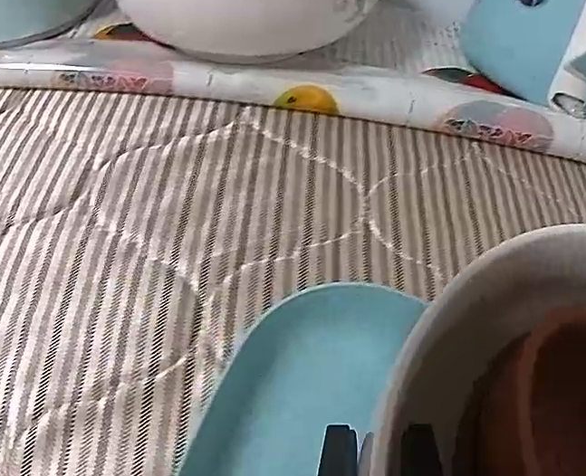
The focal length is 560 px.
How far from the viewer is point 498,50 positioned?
0.373m

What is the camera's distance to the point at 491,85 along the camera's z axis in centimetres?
39.6

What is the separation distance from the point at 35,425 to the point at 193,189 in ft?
0.474

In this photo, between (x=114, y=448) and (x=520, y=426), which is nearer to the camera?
(x=520, y=426)

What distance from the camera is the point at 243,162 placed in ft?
1.016

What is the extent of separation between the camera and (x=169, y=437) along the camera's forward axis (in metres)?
0.208

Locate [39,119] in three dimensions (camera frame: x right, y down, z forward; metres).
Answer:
(-0.159, -0.076, 0.317)

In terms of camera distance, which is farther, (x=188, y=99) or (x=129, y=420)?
(x=188, y=99)

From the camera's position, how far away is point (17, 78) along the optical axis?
1.057 feet

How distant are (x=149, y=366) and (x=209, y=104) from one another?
0.175 metres

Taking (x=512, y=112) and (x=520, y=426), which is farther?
(x=512, y=112)

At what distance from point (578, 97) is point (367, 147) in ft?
0.531

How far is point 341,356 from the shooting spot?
0.208 metres

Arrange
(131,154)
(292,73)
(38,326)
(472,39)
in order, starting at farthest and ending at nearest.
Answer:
(472,39) > (292,73) > (131,154) > (38,326)

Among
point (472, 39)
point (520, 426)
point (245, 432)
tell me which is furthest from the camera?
point (472, 39)

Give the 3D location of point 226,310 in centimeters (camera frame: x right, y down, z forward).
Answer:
(-3.0, 3.2, 24.9)

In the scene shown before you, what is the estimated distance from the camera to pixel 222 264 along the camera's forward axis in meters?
0.264

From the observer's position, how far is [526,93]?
14.59 inches

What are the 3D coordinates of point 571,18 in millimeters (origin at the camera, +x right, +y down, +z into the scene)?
(180, -154, 320)

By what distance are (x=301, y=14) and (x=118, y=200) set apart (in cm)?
14.3

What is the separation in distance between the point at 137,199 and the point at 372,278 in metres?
0.128

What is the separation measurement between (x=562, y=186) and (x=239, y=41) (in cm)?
22.6

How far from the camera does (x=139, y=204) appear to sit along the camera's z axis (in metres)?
0.282
